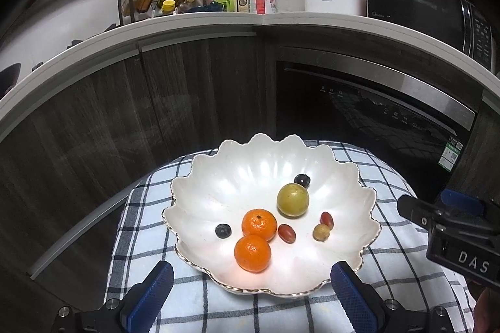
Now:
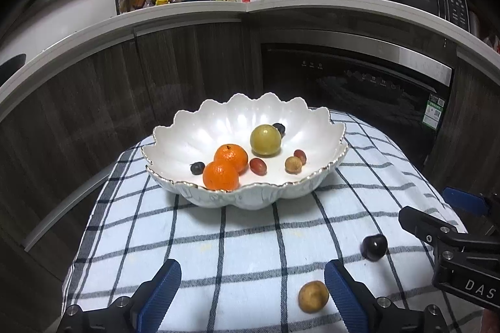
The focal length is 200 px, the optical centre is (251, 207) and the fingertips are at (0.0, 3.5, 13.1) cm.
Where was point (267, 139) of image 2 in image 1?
[296, 202]
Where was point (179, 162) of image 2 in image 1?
[202, 221]
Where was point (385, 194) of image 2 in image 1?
[402, 259]
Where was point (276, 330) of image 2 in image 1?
out of view
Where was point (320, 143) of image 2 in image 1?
[347, 203]
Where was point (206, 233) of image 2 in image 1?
[240, 308]
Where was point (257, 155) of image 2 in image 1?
[285, 217]
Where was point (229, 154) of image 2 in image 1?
[260, 224]
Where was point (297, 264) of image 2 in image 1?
out of view
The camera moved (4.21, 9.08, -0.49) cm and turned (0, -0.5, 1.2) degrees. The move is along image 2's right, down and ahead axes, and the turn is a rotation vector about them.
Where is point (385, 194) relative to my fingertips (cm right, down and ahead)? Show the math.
Match in image 1: (402, 259)
Lens distortion: too large to triangulate
Depth by eye ~ 23.4 cm
Right of the camera ~ 18.8 cm
Down from the camera ~ -1.7 cm
Offset = (right, down, depth) - fingertips = (18.8, -1.7, 23.4) - (0.0, 3.5, 13.1) = (18.8, -5.2, 10.3) cm
Between the fingers? no
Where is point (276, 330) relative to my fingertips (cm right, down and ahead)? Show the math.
Match in image 1: out of view, so can't triangulate
Depth by eye ~ 14.2 cm
Right of the camera ~ 2.1 cm
Down from the camera ~ 10.3 cm
Offset = (right, down, depth) - fingertips = (2.1, 10.3, 14.2) - (0.0, 3.5, 13.1) = (2.1, 6.8, 1.1) cm
Between the fingers? no
